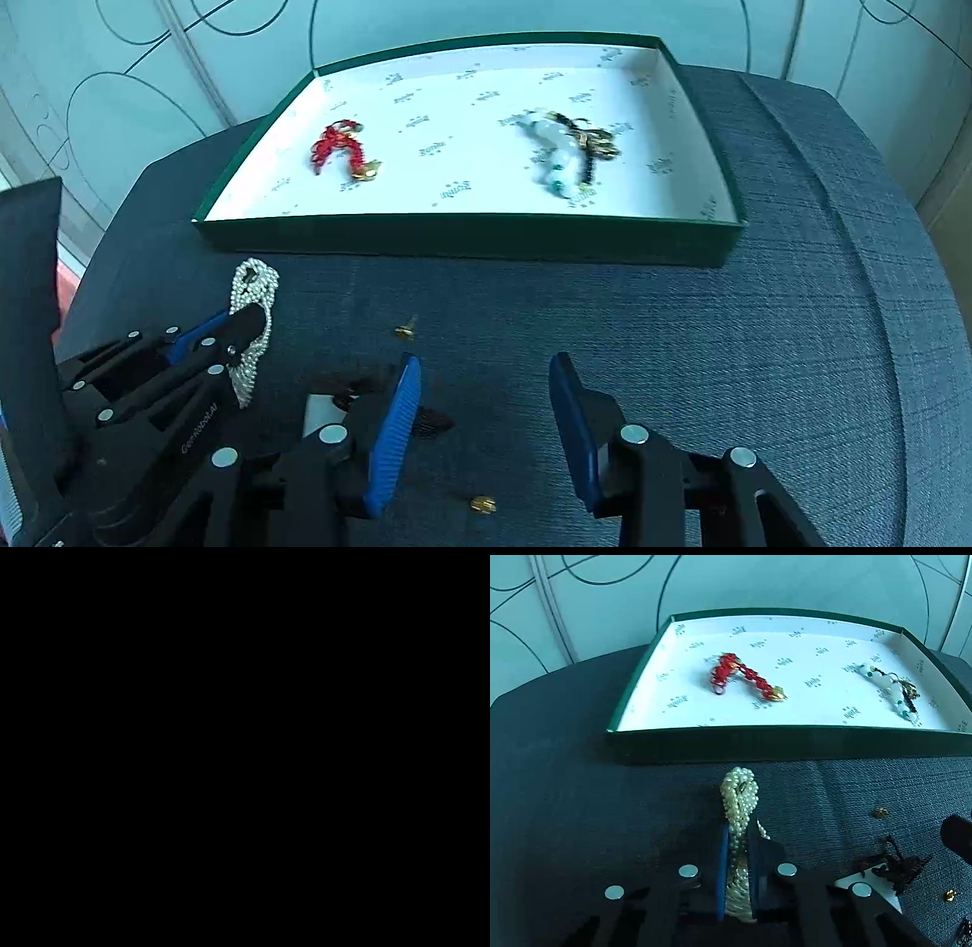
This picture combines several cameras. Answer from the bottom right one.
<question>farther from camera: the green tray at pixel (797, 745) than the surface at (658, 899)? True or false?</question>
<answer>True.</answer>
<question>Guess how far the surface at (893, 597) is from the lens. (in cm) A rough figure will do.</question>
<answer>Approximately 27 cm.</answer>
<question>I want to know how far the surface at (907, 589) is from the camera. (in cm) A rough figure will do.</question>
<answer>Approximately 25 cm.</answer>
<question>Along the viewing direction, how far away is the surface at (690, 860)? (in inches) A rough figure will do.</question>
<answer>Approximately 3 in.</answer>
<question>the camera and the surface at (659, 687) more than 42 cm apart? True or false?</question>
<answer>False.</answer>
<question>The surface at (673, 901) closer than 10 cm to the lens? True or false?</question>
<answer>True.</answer>
